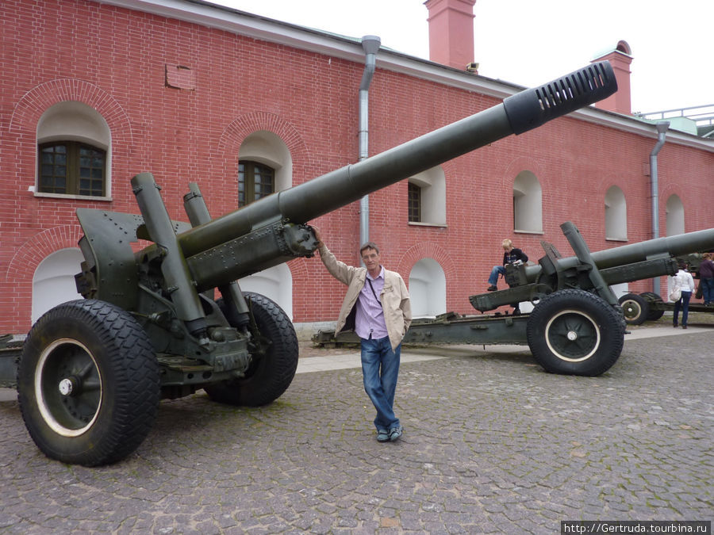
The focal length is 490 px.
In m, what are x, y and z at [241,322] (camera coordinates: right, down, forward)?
(-0.98, 0.47, 4.19)

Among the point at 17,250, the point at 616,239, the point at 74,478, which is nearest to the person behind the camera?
the point at 74,478

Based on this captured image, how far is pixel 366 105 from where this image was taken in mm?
10477

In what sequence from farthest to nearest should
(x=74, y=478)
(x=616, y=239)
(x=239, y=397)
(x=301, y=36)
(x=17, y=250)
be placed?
(x=616, y=239)
(x=301, y=36)
(x=17, y=250)
(x=239, y=397)
(x=74, y=478)

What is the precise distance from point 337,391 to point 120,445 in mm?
2441

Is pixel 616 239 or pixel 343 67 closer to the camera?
pixel 343 67

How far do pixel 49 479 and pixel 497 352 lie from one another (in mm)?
6523

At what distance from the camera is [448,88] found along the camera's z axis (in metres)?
12.0

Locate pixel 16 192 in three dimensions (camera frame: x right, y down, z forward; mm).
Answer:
(-5284, -1157, 7656)

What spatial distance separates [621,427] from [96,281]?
420 cm

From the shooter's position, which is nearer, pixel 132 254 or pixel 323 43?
pixel 132 254

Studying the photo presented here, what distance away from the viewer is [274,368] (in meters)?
4.27

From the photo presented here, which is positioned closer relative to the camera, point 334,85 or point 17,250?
point 17,250

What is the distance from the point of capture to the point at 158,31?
28.9ft

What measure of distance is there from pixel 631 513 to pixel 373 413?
86.3 inches

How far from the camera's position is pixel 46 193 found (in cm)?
779

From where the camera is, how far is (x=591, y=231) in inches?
563

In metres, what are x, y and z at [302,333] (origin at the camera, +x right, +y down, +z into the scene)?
(-1.08, 1.31, 9.81)

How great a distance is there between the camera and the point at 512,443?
11.3 feet

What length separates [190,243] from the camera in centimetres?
391

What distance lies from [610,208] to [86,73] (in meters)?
14.9

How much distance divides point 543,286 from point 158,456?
5670 millimetres

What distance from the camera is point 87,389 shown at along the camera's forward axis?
3.27 m
